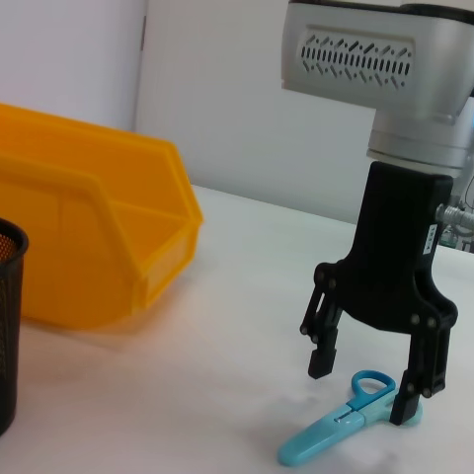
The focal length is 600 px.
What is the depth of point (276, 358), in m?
0.444
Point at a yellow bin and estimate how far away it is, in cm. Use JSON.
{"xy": [102, 199], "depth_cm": 37.9}
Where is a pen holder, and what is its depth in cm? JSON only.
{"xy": [7, 241], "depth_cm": 32.6}
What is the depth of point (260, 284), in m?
0.562
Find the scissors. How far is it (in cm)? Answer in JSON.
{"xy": [367, 409], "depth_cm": 39.4}
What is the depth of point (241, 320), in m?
0.489
